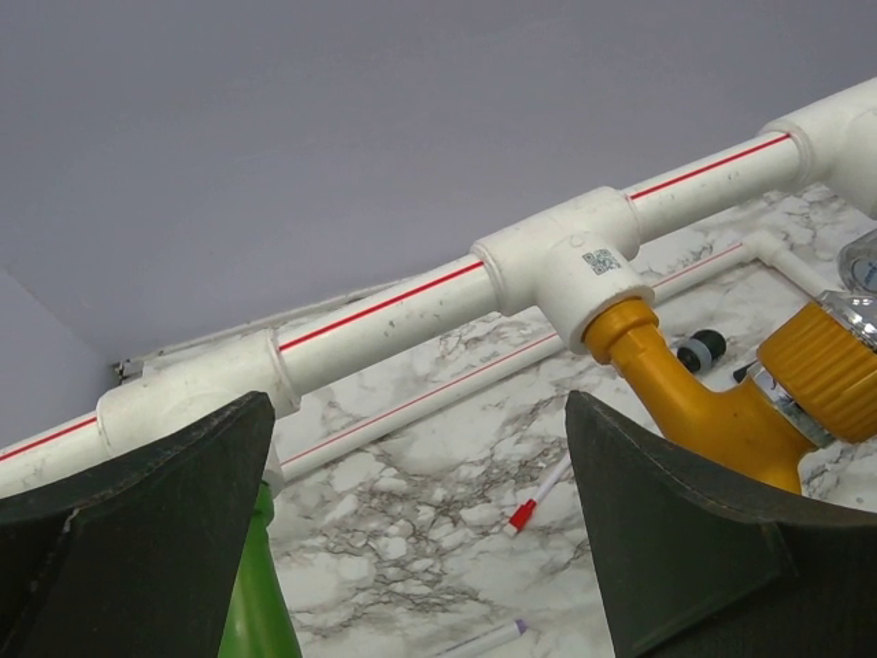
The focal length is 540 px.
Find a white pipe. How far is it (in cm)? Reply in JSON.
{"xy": [324, 350], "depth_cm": 19.6}
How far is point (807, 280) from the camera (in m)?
0.639
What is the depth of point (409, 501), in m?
0.558
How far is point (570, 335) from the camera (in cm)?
19.9
